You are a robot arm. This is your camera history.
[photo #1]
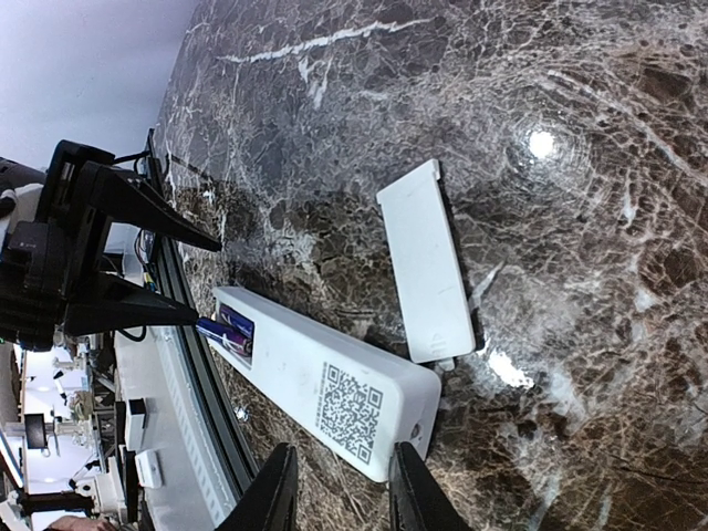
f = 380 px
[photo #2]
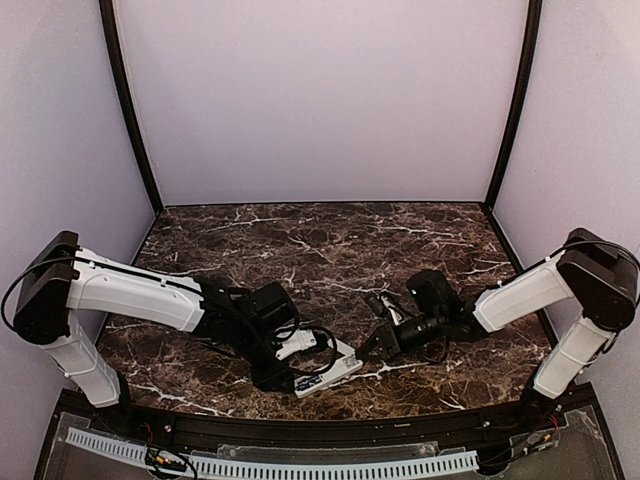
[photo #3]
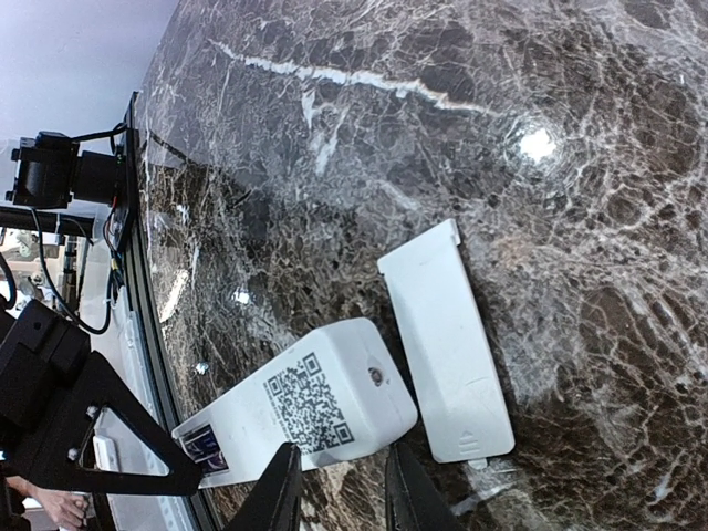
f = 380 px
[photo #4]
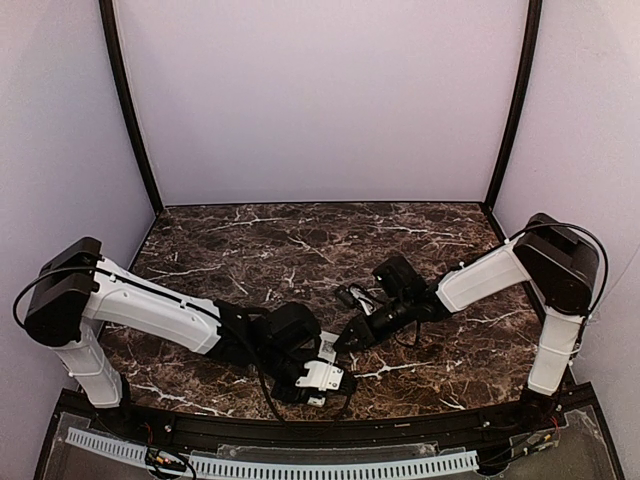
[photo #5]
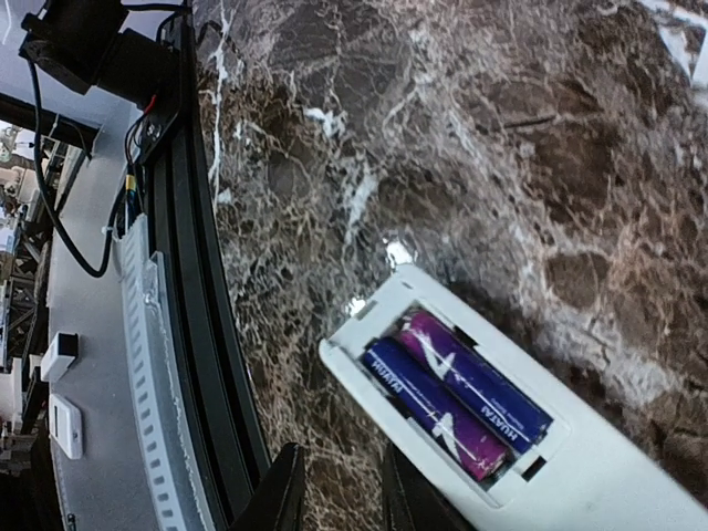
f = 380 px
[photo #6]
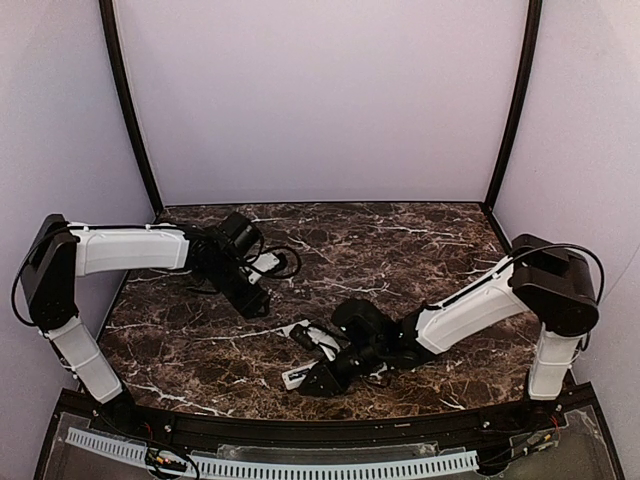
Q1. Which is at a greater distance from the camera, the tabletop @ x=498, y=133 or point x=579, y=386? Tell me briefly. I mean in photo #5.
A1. The tabletop @ x=498, y=133 is deeper.

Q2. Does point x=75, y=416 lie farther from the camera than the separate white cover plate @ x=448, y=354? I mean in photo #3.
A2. yes

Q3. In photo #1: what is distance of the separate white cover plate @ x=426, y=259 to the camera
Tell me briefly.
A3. Depth: 11.5 cm.

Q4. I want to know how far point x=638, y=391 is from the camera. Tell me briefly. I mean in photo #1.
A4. I'd estimate 6.6 cm.

